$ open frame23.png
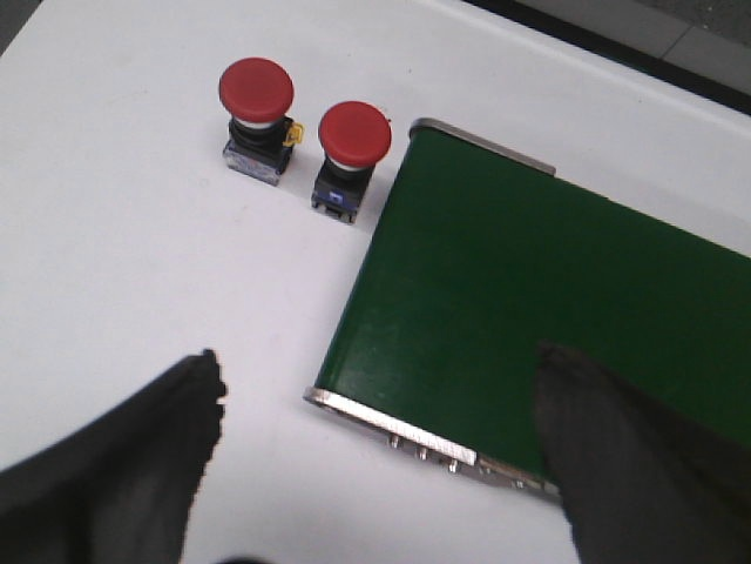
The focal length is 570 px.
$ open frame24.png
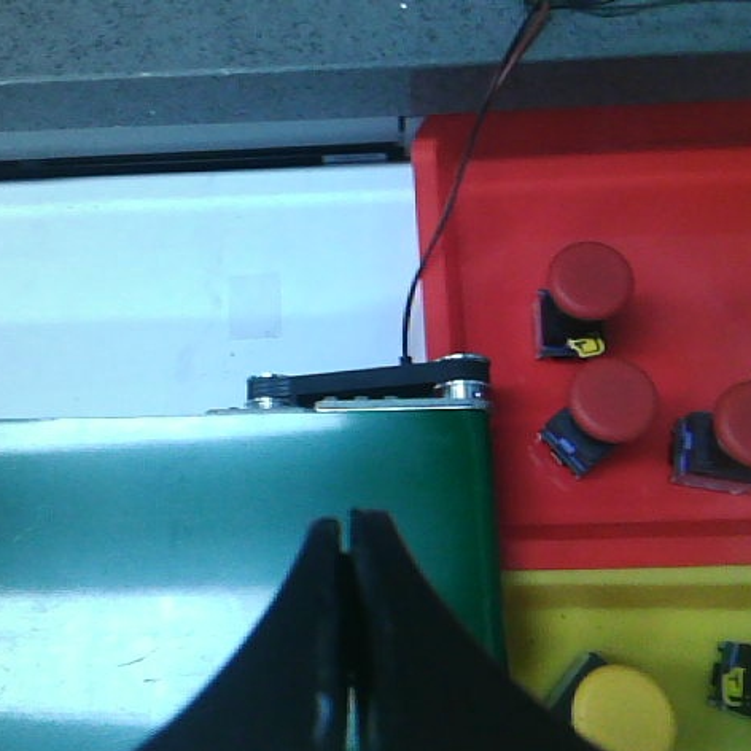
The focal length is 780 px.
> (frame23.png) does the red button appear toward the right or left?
Left
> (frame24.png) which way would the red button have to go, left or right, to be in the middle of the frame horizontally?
Left
